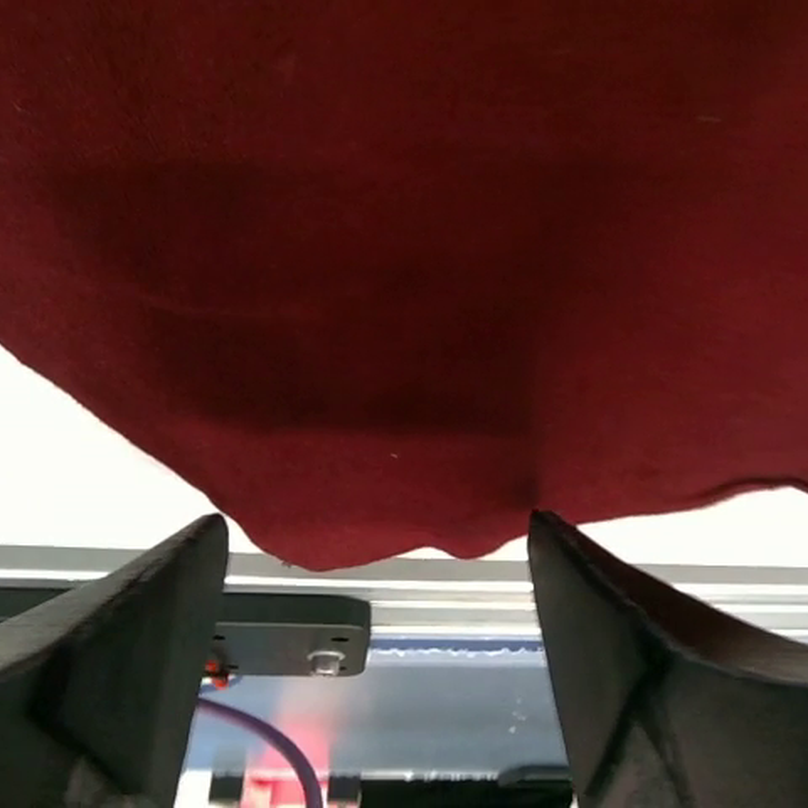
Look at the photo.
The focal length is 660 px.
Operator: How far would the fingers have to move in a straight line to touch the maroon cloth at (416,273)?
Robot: 7.0 cm
